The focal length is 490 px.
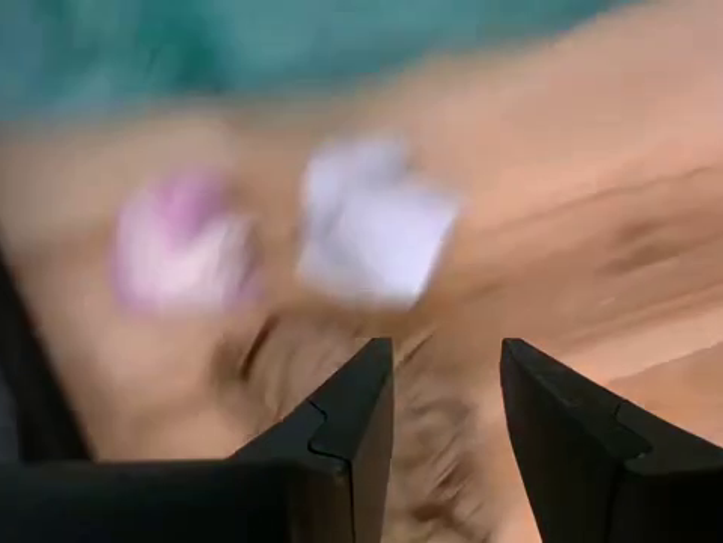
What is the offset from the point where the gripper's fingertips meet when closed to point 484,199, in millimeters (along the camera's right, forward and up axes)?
(30, 89, 49)

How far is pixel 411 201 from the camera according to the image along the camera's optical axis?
0.615 ft

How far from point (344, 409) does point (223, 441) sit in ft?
0.526

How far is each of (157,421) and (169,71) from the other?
13.8 cm

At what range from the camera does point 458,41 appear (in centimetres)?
18.7

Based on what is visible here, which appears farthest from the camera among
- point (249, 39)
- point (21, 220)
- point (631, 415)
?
point (21, 220)

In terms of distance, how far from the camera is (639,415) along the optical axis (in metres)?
0.066

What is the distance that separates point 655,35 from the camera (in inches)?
7.34

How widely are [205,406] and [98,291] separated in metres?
0.063

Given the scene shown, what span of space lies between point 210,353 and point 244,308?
0.024 metres

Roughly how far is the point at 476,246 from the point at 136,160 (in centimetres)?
13.9

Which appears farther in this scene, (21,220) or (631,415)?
(21,220)

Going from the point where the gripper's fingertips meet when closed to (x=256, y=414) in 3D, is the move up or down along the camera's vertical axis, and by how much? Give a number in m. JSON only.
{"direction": "down", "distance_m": 0.040}

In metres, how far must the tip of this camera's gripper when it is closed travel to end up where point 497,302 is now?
0.102

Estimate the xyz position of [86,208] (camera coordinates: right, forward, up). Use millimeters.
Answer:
(-107, 201, 24)

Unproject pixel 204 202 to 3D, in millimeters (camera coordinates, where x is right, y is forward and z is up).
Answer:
(-61, 199, 27)

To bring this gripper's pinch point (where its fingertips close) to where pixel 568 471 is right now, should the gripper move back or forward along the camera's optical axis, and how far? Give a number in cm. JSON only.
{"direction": "back", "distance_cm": 3.9}

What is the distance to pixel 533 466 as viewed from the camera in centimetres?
8.2

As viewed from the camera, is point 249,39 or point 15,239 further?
point 15,239

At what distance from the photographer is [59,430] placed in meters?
0.202

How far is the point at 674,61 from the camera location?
0.615 feet

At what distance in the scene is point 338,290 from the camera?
20.3cm

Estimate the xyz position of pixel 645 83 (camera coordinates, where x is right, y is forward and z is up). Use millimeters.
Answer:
(116, 189, 77)

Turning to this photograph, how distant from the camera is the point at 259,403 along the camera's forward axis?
8.26 inches

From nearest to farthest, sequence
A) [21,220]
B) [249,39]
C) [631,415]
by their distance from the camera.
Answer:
[631,415] → [249,39] → [21,220]

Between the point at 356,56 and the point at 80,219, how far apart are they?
125 mm
